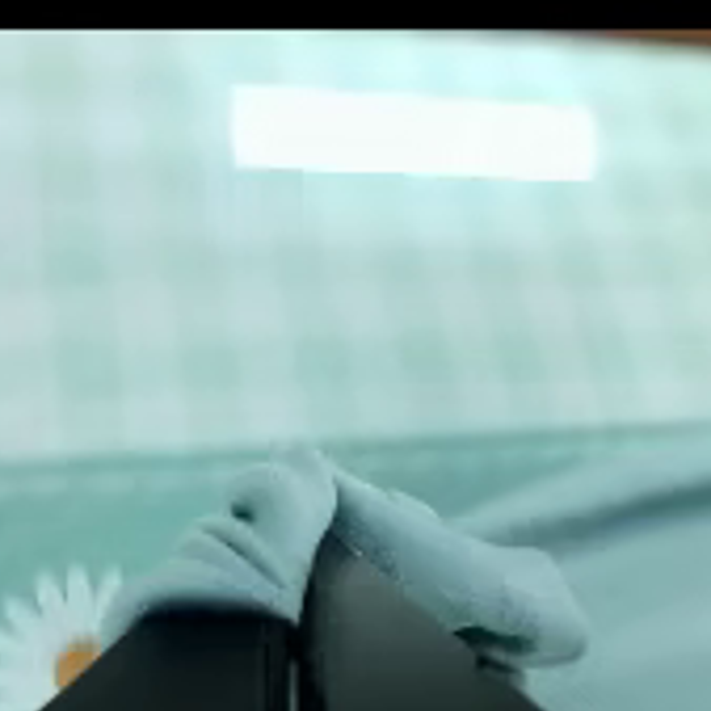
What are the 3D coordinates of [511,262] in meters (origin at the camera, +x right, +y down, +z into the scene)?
(0.118, -0.070, 0.781)

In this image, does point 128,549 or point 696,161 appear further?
point 696,161

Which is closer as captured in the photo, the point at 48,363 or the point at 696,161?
the point at 48,363

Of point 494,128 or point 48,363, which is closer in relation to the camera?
point 48,363

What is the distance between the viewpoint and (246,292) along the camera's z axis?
68.5 centimetres

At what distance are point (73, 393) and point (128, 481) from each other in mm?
65

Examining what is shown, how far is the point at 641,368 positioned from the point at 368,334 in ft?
0.735

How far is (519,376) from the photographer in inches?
28.97

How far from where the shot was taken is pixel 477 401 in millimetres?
713

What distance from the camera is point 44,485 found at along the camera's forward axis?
1.889 ft

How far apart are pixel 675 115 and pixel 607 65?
75mm

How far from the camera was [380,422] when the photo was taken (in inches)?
26.65

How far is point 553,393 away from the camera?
2.430 ft

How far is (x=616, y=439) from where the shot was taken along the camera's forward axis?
2.439 feet

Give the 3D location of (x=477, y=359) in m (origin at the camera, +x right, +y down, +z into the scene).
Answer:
(0.087, 0.003, 0.730)

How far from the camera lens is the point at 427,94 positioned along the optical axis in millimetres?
827

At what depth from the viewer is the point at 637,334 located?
79.5 cm

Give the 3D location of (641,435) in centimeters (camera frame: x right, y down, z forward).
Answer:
(21.0, 5.9, 75.4)

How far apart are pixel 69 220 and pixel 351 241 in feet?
0.656

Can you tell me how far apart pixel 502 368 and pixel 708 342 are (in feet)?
0.639

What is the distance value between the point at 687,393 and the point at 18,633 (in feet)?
1.705
